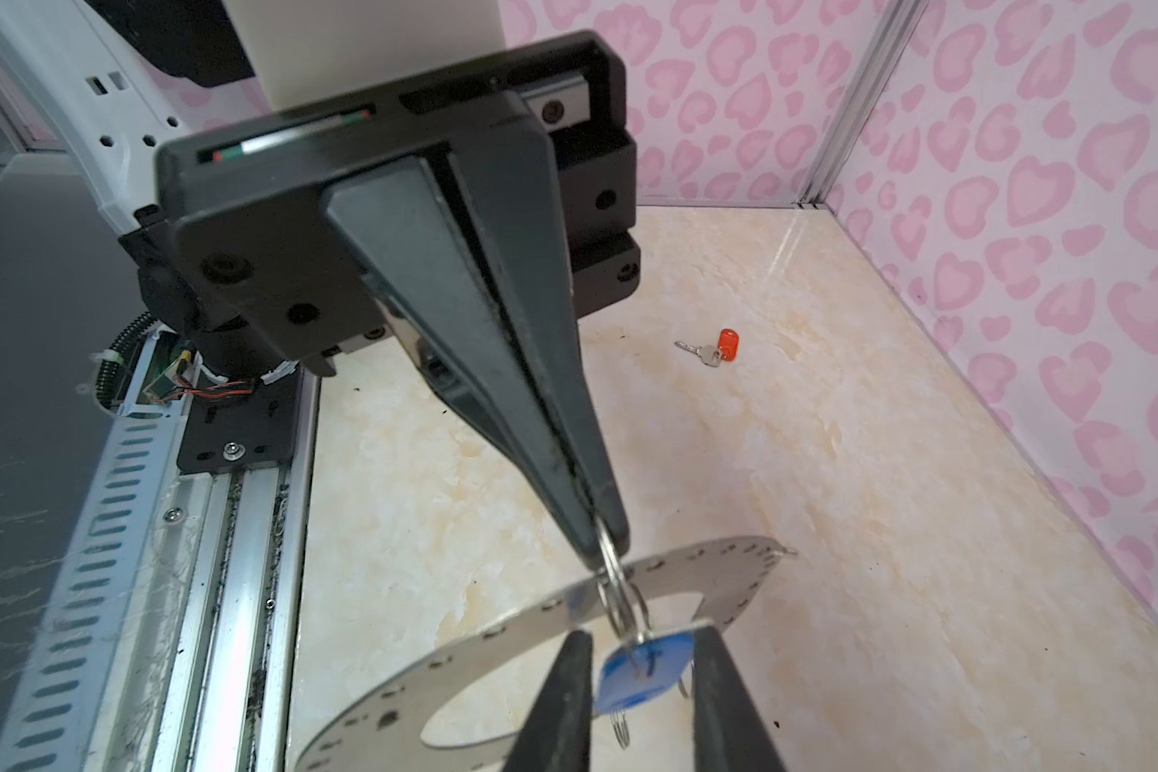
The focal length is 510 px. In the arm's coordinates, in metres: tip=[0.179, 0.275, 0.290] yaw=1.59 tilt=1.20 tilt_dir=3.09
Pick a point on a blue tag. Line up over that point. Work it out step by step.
Blue tag: at (633, 689)
Where the gripper would land: (635, 656)
Offset right in the picture: about 0.003 m
Offset up in the picture: about -0.002 m
Picture right, in the arm's axes = (cos(yaw), sin(yaw)) = (cos(1.59), sin(1.59)) = (-0.019, 1.000)
Picture up, in the arm's axes = (-sin(yaw), cos(yaw)) = (-1.000, -0.019)
Move = offset right * picture right + offset up * picture up = 0.003 * (-0.019, 1.000) + (-0.002) * (-1.000, -0.019) = (0.002, 0.003) m
New position = tip + move = (0.179, 0.275) + (0.002, 0.003) = (0.181, 0.278) m
Length of the move = sqrt(0.002^2 + 0.003^2) = 0.004 m
Lined up to begin with (within 0.02 m)? 0.004 < 0.02, so yes
